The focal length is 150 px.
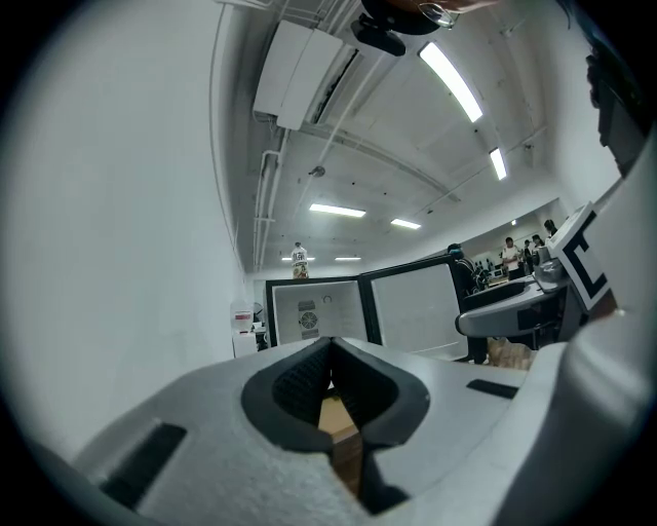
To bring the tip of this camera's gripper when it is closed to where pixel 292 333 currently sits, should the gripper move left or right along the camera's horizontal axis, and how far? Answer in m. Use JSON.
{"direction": "left", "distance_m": 0.193}

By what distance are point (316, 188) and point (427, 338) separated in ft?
11.682

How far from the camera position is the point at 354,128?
6.460 ft

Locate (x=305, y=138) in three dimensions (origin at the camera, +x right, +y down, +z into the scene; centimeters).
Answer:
(-39.9, -203.4, 212.8)

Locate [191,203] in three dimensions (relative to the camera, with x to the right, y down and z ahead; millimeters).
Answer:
(-740, -312, 638)

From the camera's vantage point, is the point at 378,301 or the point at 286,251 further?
the point at 286,251

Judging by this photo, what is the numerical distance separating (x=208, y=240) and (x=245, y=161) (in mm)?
1907

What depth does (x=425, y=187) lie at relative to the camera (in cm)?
354.3

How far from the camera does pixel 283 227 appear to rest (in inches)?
187.31

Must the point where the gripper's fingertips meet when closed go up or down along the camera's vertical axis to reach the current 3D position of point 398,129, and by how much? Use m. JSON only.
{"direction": "up", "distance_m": 2.264}

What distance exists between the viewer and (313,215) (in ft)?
14.349

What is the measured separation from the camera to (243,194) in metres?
2.948

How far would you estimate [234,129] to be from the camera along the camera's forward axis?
141.6cm

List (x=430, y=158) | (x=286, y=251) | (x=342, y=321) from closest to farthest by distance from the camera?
(x=342, y=321) → (x=430, y=158) → (x=286, y=251)

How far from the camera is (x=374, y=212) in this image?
4.592m

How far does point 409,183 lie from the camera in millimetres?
3409

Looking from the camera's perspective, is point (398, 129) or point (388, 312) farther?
point (398, 129)

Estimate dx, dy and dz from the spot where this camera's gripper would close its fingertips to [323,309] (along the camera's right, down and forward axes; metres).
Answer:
(-0.040, 0.206, 0.710)

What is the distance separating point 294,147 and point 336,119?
0.870 metres

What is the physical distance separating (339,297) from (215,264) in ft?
3.860

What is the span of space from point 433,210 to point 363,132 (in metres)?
3.907

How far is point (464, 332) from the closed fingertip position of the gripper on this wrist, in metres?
0.133

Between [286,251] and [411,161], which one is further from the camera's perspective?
[286,251]

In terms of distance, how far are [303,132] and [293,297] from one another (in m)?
2.387

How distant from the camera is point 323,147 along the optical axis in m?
2.359

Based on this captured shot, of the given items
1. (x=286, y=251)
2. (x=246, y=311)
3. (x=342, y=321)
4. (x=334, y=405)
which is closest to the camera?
(x=334, y=405)

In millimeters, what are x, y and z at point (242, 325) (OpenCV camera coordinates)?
(-1124, 817, 1771)
